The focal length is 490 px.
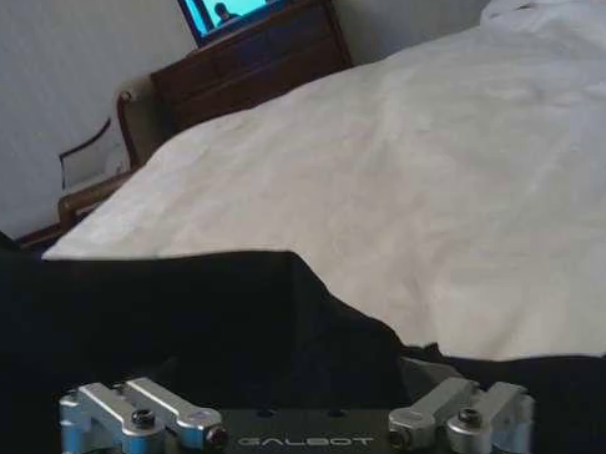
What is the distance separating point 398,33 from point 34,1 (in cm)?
246.1

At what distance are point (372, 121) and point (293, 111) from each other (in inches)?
15.21

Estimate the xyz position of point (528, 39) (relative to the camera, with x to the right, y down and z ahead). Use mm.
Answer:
(358, -299, 823)

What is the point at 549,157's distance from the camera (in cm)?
43.4

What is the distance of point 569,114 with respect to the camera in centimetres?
49.0

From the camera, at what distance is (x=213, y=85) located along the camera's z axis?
9.643 feet

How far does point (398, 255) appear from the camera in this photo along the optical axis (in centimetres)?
38.6

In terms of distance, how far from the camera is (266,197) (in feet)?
2.00

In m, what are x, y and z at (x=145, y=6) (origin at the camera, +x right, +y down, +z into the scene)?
(-1.051, -1.464, 3.244)

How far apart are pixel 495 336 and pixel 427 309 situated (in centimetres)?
5.0

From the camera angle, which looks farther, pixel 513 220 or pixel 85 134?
pixel 85 134

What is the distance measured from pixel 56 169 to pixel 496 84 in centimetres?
384.0

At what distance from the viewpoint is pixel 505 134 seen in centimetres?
50.4

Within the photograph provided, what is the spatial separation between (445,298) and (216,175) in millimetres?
564

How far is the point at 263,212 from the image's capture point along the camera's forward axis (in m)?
0.57

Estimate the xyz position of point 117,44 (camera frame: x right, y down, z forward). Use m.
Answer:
(-1.286, -1.267, 3.356)

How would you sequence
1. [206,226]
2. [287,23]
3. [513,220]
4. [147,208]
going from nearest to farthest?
[513,220] → [206,226] → [147,208] → [287,23]

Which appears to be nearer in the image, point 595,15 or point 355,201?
point 355,201

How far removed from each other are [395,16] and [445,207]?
3070mm

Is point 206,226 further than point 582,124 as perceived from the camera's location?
Yes

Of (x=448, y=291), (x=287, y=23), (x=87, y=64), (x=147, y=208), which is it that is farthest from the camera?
(x=87, y=64)

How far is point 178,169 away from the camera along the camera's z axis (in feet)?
3.16

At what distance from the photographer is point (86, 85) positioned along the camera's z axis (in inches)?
137.21
